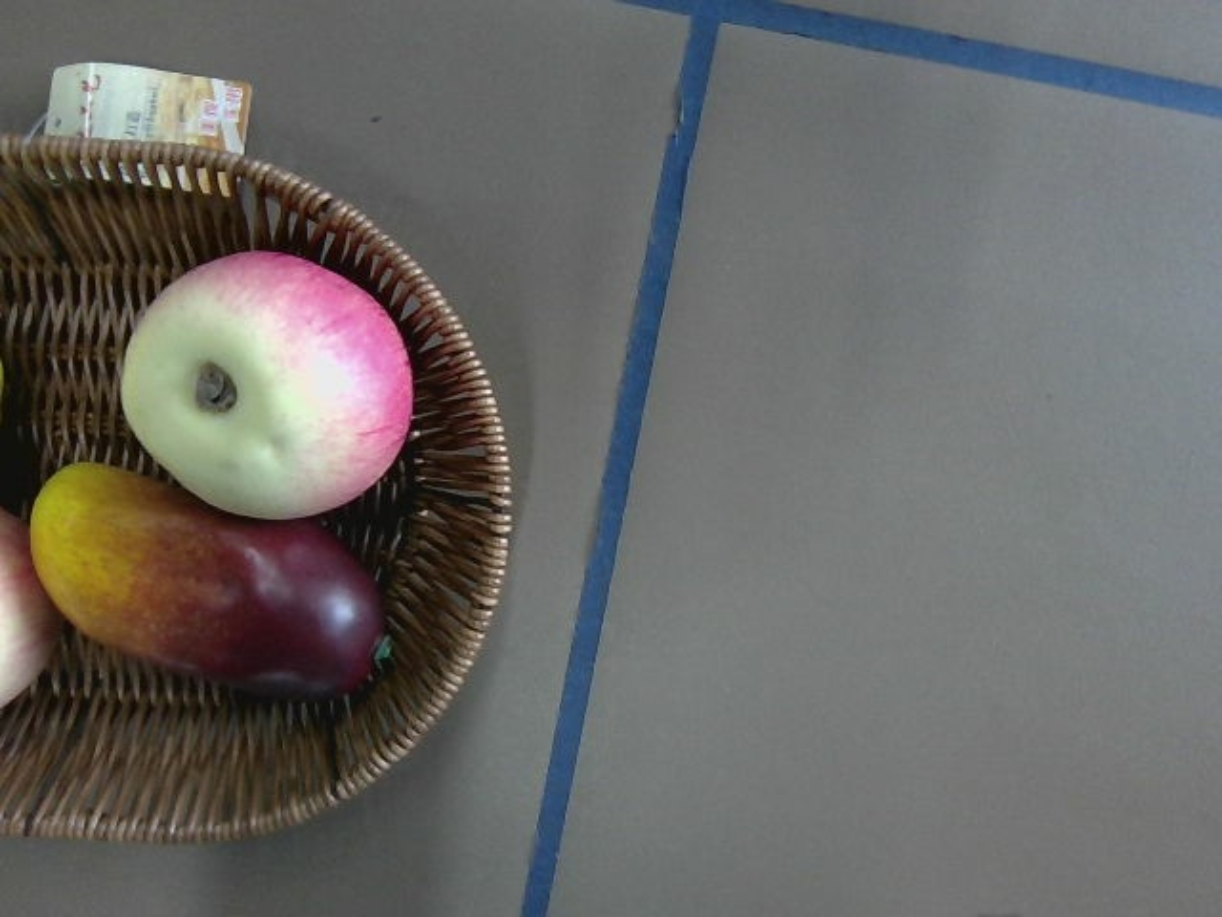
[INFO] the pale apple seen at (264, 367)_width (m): 0.080
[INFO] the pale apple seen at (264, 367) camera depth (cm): 24.2
